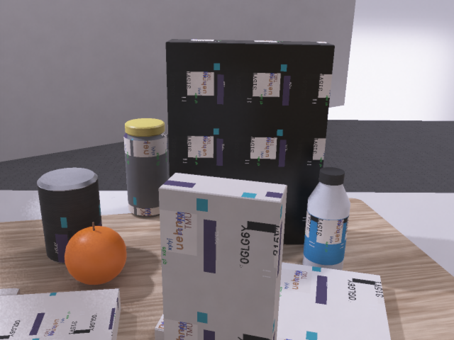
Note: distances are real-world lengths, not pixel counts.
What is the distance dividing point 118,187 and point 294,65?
2655 millimetres

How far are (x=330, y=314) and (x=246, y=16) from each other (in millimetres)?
4415

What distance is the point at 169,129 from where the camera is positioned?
57.7 cm

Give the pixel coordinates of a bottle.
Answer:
(327, 221)

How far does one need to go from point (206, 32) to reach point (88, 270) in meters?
4.064

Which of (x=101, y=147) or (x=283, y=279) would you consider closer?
(x=283, y=279)

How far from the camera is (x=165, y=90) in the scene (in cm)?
421.4

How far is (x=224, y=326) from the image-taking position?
1.176 ft

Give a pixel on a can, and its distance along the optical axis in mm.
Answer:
(67, 207), 545 mm

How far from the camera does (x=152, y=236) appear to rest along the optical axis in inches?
25.55

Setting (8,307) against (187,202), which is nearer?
(187,202)

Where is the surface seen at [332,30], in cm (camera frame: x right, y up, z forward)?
(126.7, 167.6, 533.9)

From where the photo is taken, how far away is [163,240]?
34.6 centimetres

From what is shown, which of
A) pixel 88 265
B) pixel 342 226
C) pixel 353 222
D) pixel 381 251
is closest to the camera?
pixel 88 265

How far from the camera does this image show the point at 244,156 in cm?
58.9

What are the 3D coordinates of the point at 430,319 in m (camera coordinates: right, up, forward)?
(0.222, -0.163, 0.486)

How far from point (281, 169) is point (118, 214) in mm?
287

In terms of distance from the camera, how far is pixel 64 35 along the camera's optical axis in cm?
353.0

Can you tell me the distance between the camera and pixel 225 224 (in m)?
0.327
